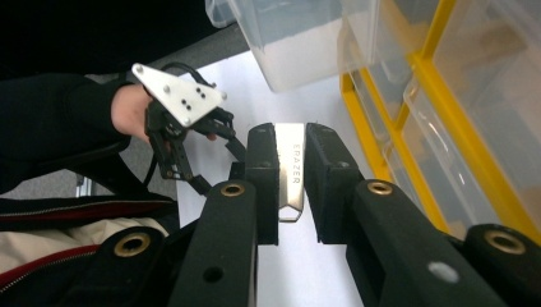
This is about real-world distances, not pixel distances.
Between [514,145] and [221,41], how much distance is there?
4.413 ft

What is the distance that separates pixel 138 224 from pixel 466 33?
1.580 feet

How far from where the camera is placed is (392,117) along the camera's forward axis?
10.22 inches

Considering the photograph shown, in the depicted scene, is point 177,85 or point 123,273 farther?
point 177,85

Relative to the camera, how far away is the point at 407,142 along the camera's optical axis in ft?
0.816

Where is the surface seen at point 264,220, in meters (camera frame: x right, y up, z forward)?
(-0.001, -0.021, 0.086)

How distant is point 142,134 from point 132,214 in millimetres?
232

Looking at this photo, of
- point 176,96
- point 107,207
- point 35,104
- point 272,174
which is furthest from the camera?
point 107,207

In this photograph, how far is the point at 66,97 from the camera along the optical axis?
33.9 cm

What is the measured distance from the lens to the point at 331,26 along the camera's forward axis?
15.0 centimetres

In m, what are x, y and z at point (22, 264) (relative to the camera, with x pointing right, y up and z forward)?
(-0.289, -0.128, 0.322)

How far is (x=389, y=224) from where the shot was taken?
0.200 ft

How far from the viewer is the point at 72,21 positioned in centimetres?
105.1

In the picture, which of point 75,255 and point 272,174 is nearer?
point 272,174

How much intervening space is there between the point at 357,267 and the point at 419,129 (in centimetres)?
17.8

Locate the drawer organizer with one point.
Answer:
(410, 122)

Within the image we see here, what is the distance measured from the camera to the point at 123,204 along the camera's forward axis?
1.597 ft

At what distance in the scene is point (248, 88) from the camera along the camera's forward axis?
0.472 m
